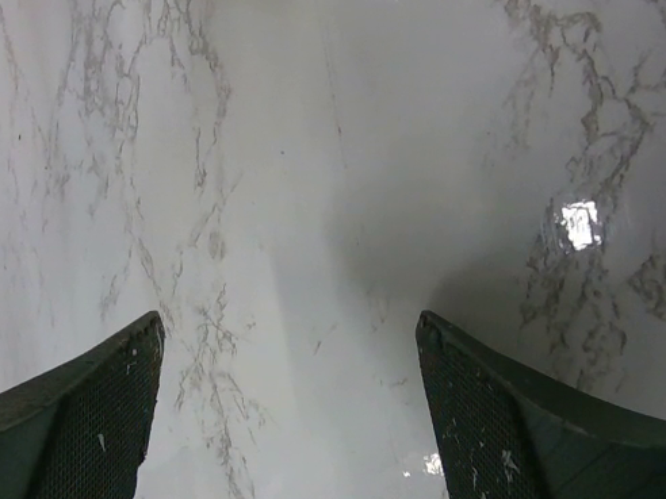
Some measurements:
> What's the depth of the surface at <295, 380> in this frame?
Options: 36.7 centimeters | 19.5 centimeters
19.5 centimeters
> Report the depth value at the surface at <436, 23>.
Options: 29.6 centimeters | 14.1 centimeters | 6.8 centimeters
14.1 centimeters
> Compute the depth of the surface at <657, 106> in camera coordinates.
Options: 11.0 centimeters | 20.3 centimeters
11.0 centimeters
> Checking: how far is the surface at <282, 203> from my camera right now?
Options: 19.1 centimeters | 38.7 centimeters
19.1 centimeters
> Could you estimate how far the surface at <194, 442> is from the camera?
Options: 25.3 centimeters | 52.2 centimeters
25.3 centimeters
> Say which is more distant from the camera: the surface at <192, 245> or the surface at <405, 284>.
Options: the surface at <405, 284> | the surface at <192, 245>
the surface at <192, 245>
